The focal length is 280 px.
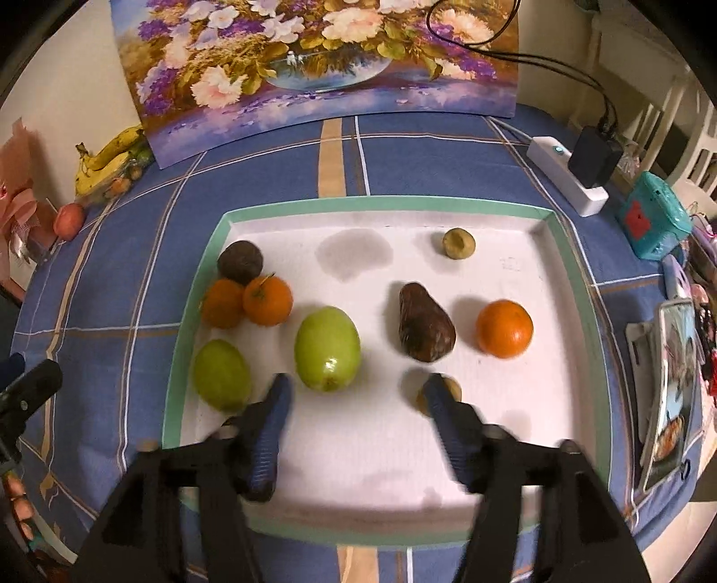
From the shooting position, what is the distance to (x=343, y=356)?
14.4 centimetres

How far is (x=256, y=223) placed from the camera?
0.22 meters

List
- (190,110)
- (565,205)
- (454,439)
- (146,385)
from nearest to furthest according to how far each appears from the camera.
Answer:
1. (454,439)
2. (146,385)
3. (565,205)
4. (190,110)

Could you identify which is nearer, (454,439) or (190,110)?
(454,439)

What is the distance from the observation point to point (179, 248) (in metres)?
0.24

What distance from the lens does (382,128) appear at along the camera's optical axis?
293mm

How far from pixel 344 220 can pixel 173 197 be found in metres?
0.25

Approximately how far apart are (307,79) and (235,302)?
0.32m

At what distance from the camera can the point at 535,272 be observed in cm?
19.1

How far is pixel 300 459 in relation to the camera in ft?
0.49

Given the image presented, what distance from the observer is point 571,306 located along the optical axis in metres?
0.17

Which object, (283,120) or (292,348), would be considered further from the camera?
(283,120)

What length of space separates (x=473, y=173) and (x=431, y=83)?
0.571ft

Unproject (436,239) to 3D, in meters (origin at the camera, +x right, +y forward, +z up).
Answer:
(0.064, 0.211, 0.055)

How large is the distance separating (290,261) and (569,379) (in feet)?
0.77

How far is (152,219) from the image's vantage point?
0.885 feet

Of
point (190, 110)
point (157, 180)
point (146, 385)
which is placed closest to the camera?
point (146, 385)

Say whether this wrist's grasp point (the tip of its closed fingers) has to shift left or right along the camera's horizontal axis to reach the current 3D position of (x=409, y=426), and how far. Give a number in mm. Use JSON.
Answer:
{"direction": "right", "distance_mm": 30}

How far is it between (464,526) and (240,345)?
0.643 ft

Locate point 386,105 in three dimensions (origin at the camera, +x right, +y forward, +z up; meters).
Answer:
(0.040, 0.306, 0.281)

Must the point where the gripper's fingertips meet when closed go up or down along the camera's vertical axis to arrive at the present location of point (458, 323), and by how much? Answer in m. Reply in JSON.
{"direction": "up", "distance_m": 0.026}

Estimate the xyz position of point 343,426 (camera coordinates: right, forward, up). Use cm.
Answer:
(-0.9, 15.8, -7.3)

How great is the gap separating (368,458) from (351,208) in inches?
7.13

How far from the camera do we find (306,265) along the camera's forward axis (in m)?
0.21

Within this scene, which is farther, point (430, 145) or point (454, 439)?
point (430, 145)

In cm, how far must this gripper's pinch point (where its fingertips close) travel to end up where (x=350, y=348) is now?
2.4

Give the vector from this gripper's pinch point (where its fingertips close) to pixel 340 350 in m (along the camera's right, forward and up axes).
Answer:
(-0.010, 0.015, 0.014)
